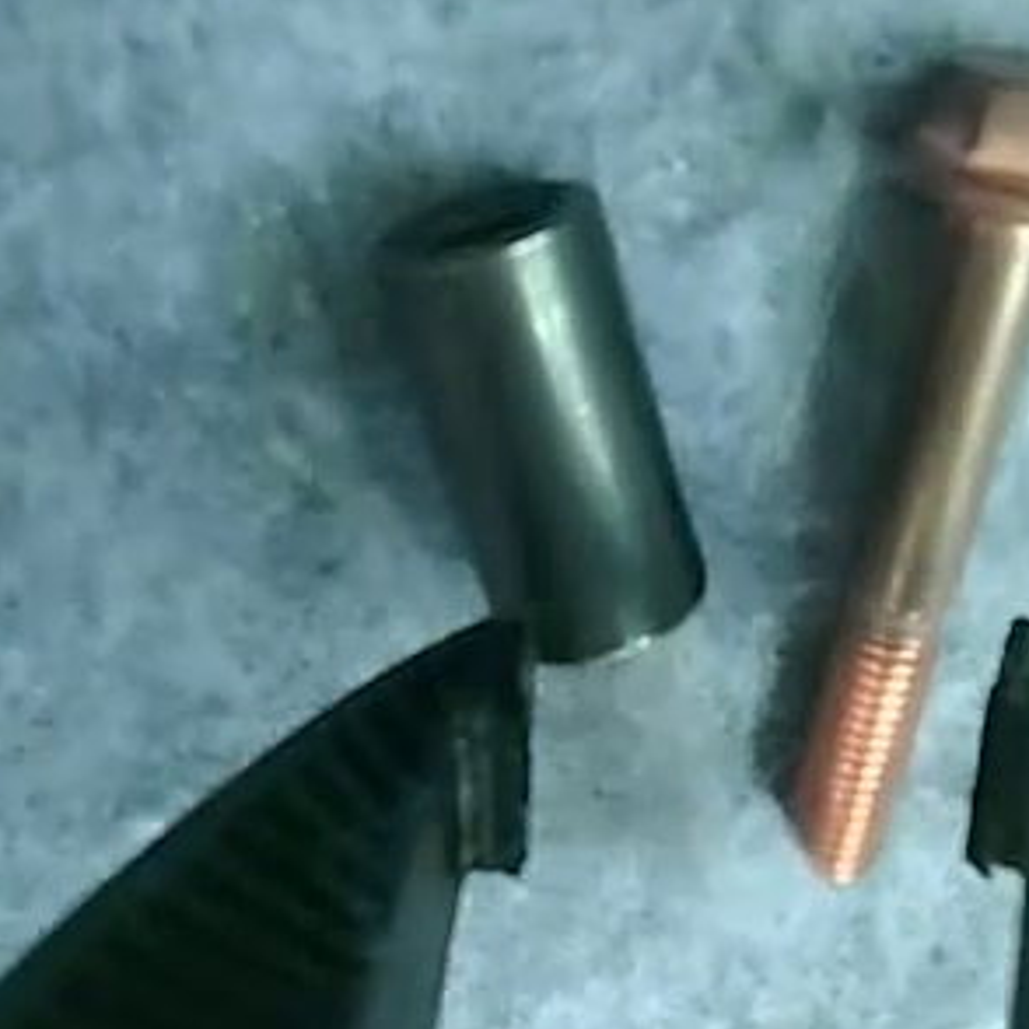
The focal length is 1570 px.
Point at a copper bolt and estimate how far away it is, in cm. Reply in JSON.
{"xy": [1027, 145], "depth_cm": 11.3}
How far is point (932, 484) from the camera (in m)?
0.128
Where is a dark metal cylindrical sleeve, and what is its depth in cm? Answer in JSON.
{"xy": [509, 295], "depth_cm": 11.2}
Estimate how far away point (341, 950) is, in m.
0.092
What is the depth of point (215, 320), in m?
0.125
